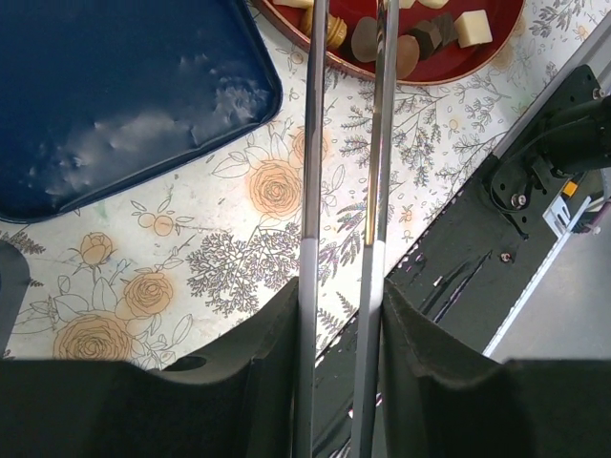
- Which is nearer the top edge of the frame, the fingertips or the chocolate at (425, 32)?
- The chocolate at (425, 32)
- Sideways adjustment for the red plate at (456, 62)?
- Right 9.8 centimeters
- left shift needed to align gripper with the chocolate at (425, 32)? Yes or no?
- No
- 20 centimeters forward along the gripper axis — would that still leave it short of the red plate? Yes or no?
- Yes
